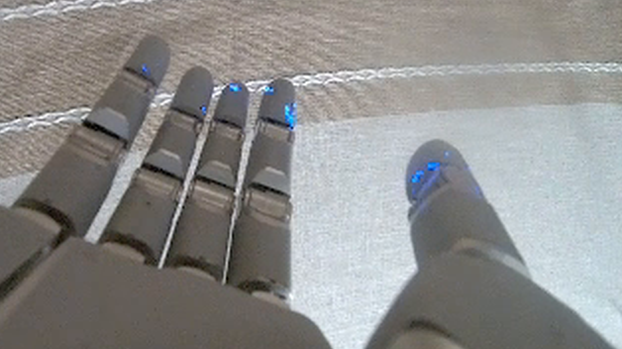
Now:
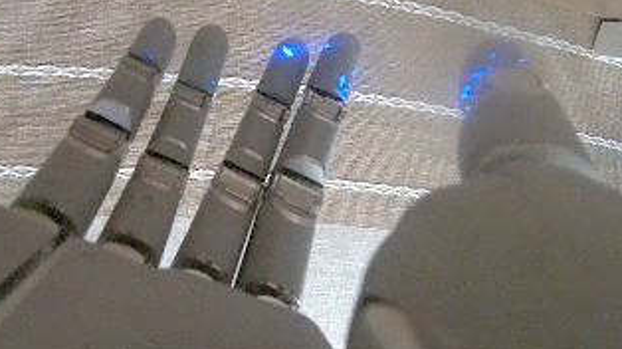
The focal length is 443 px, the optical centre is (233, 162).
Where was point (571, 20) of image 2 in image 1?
out of view
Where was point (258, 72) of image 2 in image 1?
out of view
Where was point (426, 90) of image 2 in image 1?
out of view
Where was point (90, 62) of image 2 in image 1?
out of view
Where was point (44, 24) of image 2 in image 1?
out of view
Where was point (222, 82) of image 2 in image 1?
out of view
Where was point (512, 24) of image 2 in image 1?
out of view
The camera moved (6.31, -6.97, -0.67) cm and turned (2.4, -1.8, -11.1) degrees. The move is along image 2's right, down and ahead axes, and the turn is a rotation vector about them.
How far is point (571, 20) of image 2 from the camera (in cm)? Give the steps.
Match in image 1: out of view, so can't triangulate
Depth by eye ≈ 58.4 cm
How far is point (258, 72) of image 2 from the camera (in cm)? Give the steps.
Match in image 1: out of view, so can't triangulate
Depth by eye ≈ 51.4 cm
